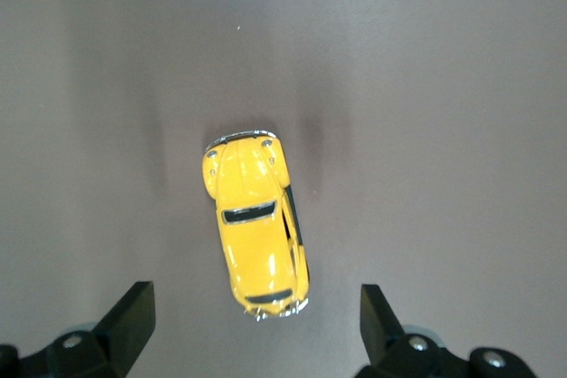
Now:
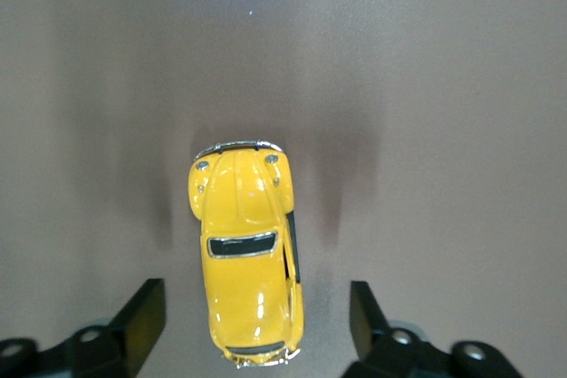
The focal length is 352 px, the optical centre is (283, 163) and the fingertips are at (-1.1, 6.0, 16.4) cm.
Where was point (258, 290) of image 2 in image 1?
[265, 249]
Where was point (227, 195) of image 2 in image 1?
[234, 176]
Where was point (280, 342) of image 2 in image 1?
[289, 289]
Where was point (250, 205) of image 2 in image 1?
[253, 182]
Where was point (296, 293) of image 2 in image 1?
[298, 251]
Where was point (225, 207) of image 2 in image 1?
[234, 185]
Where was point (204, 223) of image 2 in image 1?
[218, 200]
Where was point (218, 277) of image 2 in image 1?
[233, 241]
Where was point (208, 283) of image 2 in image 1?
[226, 247]
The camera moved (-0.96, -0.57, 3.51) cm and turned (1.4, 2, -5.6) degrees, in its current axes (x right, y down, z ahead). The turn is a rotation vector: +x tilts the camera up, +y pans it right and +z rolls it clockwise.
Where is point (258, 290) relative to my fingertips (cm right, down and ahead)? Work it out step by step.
Match in image 1: (265, 249)
Lens distortion: small
Corrected for the turn = (265, 249) rotated by (-1.4, -2, 5.6) degrees = (244, 256)
Shift in y = 256 − 290 = -34 px
Pixels from centre = 256 − 163 = 93 px
Depth = (focal length × move down − pixels from centre × move ahead) / shift = (352 × (-0.57) − 93 × 3.51) / (-34) = (-200.64 − 326.43) / (-34) = -527.07 / (-34) = 15.5 cm
Right of the camera = (x − centre x) × depth / focal length = (258 − 283) × 15.5 / 352 = -1.1 cm
Down from the camera = (y − centre y) × depth / focal length = (290 − 163) × 15.5 / 352 = 5.6 cm
Offset = (right, down, depth) − fingertips = (-1.1, 5.6, 15.5) − (-1.1, 6.0, 16.4) = (0.0, -0.4, -0.9) cm
Would closing now pinch that exact spot? yes
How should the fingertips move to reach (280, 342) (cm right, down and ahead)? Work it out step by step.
Match in image 1: (289, 289)
Lens distortion: small
Corrected for the turn = (289, 289) rotated by (-1.4, -2, 5.6) degrees = (264, 298)
Shift in y = 298 − 342 = -44 px
Pixels from centre = 298 − 163 = 135 px
Depth = (focal length × move down − pixels from centre × move ahead) / shift = (352 × (-0.57) − 135 × 3.51) / (-44) = (-200.64 − 473.85) / (-44) = -674.49 / (-44) = 15.3 cm
Right of the camera = (x − centre x) × depth / focal length = (280 − 283) × 15.3 / 352 = -0.1 cm
Down from the camera = (y − centre y) × depth / focal length = (342 − 163) × 15.3 / 352 = 7.8 cm
Offset = (right, down, depth) − fingertips = (-0.1, 7.8, 15.3) − (-1.1, 6.0, 16.4) = (1.0, 1.8, -1.1) cm
Would closing now pinch that exact spot? maybe
